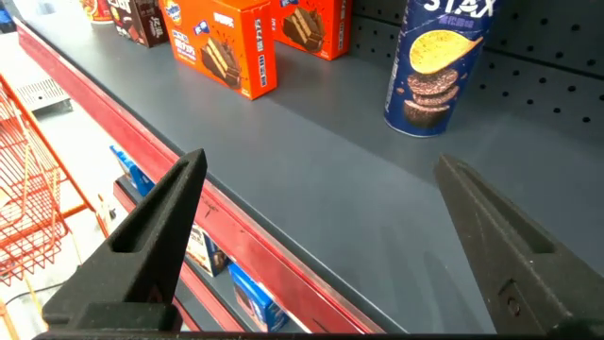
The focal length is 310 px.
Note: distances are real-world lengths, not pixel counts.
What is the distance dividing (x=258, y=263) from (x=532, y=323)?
20.7 cm

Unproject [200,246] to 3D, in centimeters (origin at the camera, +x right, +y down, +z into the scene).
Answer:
(-20.7, 15.9, 63.5)

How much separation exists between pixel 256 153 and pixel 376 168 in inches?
4.82

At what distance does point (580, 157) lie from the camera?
32.6 centimetres

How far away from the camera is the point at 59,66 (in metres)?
0.469

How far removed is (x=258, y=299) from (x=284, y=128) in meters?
0.320

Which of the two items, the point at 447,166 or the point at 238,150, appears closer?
the point at 447,166

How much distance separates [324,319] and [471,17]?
262 mm

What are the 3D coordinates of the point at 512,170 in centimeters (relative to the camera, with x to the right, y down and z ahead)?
(20.9, 0.2, 31.0)

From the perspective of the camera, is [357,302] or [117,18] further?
[117,18]

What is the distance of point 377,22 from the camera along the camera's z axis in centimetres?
43.2

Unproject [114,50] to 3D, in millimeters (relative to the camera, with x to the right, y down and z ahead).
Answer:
(-296, -186, 489)

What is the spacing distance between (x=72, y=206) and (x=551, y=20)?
142.6 centimetres

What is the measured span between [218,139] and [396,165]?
18.9cm

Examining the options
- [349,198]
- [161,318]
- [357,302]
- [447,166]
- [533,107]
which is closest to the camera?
[161,318]

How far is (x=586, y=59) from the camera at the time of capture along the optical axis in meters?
0.319

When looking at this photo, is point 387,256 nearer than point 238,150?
Yes

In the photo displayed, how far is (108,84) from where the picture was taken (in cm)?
41.6

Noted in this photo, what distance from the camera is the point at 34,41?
20.59 inches

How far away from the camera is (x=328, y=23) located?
1.434ft

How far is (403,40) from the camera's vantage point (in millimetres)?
297

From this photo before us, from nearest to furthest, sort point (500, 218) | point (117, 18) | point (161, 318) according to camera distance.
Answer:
1. point (161, 318)
2. point (500, 218)
3. point (117, 18)

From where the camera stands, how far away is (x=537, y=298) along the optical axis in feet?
0.241
